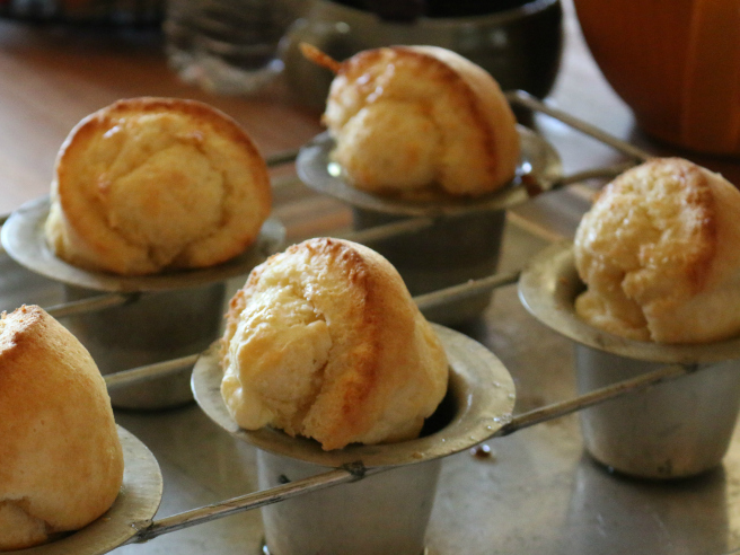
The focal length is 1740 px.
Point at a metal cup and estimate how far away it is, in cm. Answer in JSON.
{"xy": [371, 501], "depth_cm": 51.9}
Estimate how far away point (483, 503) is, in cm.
56.5
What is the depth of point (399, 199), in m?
0.66
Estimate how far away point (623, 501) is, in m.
0.57
